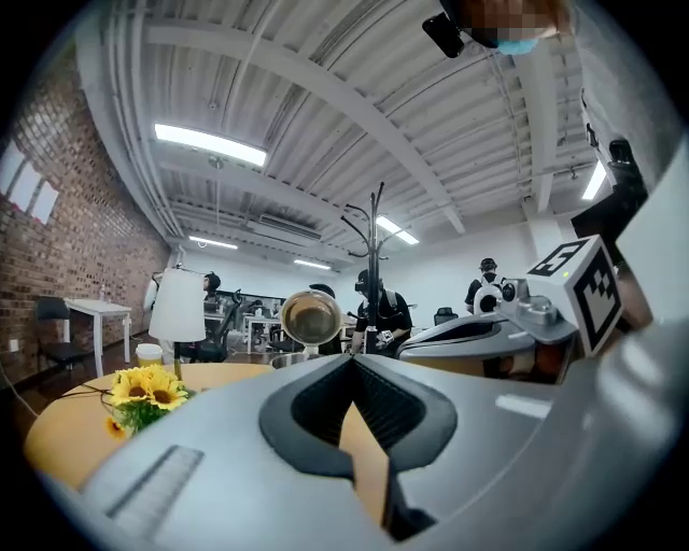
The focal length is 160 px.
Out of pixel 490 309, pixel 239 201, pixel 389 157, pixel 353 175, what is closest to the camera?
pixel 490 309

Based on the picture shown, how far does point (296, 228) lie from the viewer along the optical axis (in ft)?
10.843

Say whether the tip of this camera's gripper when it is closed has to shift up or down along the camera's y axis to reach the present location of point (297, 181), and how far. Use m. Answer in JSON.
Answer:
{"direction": "up", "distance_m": 1.525}

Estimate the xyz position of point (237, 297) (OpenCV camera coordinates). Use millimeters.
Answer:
(-1315, 268, 1713)

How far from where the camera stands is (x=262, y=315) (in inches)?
142.20

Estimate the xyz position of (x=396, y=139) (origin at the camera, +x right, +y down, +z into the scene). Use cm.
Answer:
(52.4, -146.7, 141.9)

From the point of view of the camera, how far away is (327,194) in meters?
2.647

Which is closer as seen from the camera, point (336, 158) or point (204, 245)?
point (336, 158)

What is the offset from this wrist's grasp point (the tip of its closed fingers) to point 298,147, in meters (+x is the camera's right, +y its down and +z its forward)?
(-0.635, -1.675, 1.608)

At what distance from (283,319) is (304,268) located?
4.720 metres

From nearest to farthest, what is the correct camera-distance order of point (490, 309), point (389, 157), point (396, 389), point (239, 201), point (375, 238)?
point (396, 389), point (375, 238), point (490, 309), point (389, 157), point (239, 201)

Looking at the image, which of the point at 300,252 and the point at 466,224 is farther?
the point at 300,252

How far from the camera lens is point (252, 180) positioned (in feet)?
6.450

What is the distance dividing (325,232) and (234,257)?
8.901 feet

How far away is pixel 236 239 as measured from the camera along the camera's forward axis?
13.433 ft

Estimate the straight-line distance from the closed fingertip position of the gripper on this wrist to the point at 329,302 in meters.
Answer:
0.225

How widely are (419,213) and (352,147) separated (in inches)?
74.59

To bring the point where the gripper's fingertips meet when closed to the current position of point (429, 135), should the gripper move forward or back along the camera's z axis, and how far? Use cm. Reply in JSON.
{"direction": "forward", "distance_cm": 130.7}

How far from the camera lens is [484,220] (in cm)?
266.3

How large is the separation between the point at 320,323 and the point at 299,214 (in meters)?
3.317

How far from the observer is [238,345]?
321.6 cm

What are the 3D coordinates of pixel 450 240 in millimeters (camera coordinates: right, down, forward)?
(2221, -752, 3162)

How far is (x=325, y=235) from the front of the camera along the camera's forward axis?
3.971 metres

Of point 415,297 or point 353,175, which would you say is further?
point 415,297

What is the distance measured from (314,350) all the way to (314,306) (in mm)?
110

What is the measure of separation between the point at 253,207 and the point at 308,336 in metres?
3.496

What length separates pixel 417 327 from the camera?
3.356 m
